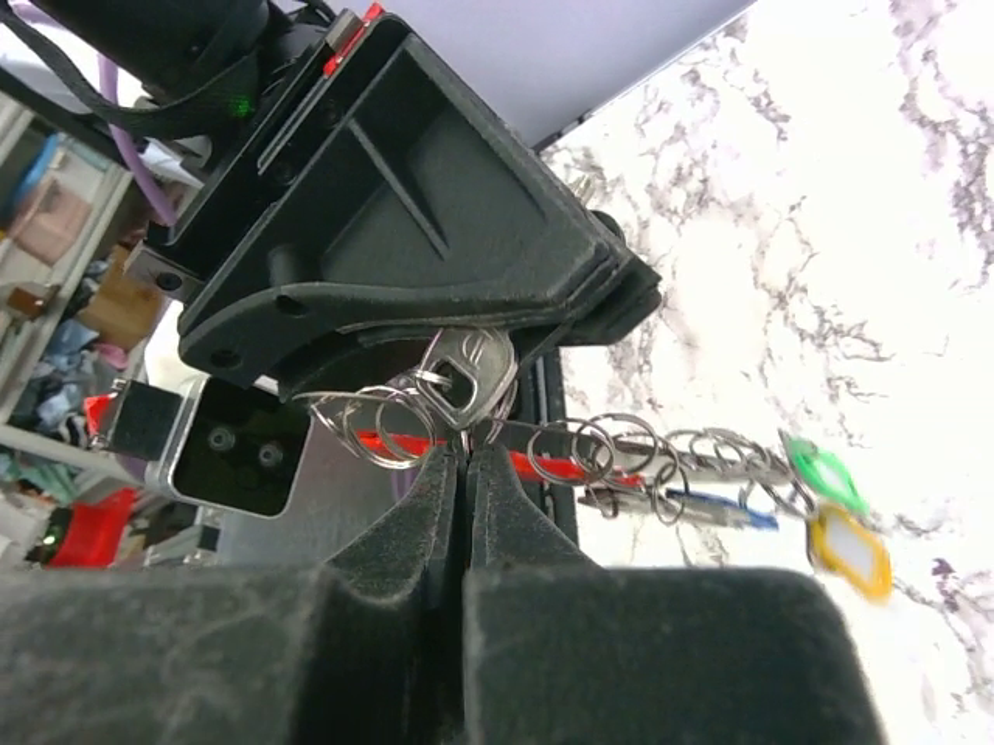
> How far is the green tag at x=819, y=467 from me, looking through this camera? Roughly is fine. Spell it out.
Three hundred fifty-eight millimetres
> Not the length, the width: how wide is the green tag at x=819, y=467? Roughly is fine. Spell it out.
Twenty-three millimetres
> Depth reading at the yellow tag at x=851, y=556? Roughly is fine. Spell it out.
Three hundred twenty-nine millimetres
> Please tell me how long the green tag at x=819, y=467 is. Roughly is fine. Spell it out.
Sixty-seven millimetres
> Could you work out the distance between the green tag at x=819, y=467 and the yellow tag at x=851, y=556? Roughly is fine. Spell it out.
Fifty-three millimetres
